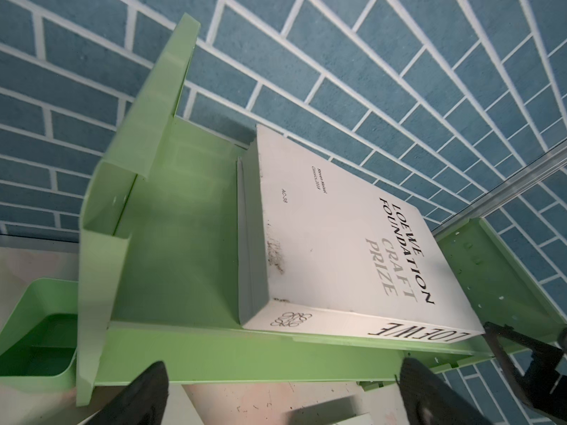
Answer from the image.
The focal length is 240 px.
### Depth check: is the point at (245, 33) in front of the point at (267, 242) from the camera's point of view?
no

### The point at (332, 123) vs the point at (196, 382): how much deeper into the scene is the first?
approximately 4.0 inches

### What is the distance between the camera and the point at (410, 354)?
approximately 17.4 inches

### Estimate the camera's range to the point at (199, 193).
approximately 8.2 inches

### Where along the depth axis is the point at (257, 374), counting from the camera?
approximately 11.1 inches

### Between the point at (196, 382) and the point at (245, 33), what's the distance?
approximately 13.4 inches

### Say how far the point at (257, 374) is from the point at (332, 123).
approximately 12.9 inches

